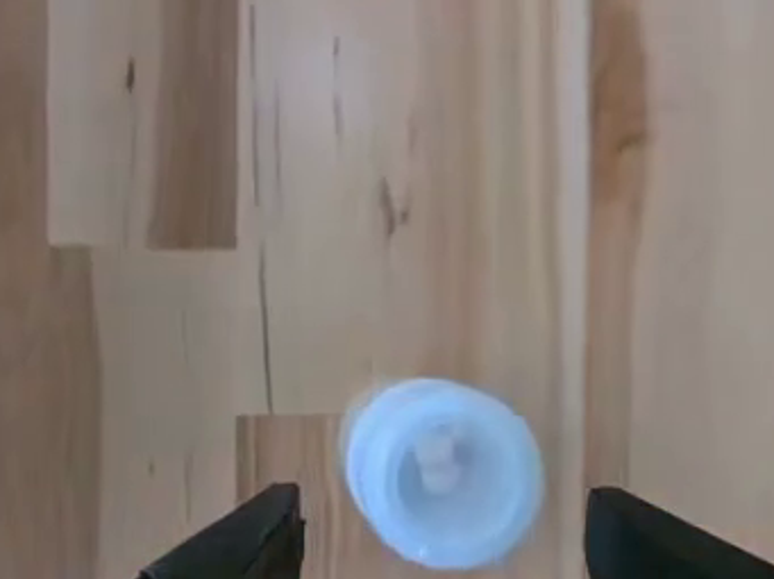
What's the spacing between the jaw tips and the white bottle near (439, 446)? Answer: about 7.5 cm
